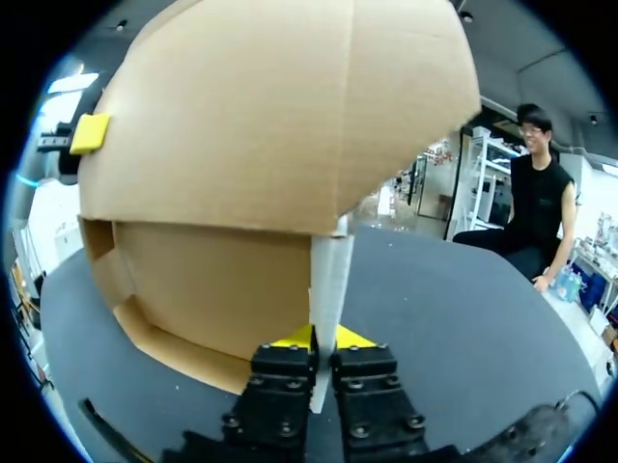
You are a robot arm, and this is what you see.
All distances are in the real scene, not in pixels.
From the point at (450, 229), how far is the point at (369, 276)? Roughly is fine. Reply in plain English. Answer: Close to 325 cm.
is the camera less than 10 cm away from the point at (362, 296)
Yes or no? Answer: no
Can you see whether the point at (265, 293) or the point at (475, 299) is farther from the camera? Reply in plain English. Answer: I think the point at (475, 299).
Tell me how much more distant the point at (450, 229) is than the point at (205, 367). Roughly is fine. Reply in plain English. Answer: 271 cm.
In the actual world, the point at (362, 296) is how far from the point at (205, 367)? Roughly is fine. Reply in plain English. Answer: That's roughly 20 cm.
What's the depth of the point at (462, 320) in this frame? Roughly is fine. Reply in plain English. Answer: That's 21 cm.
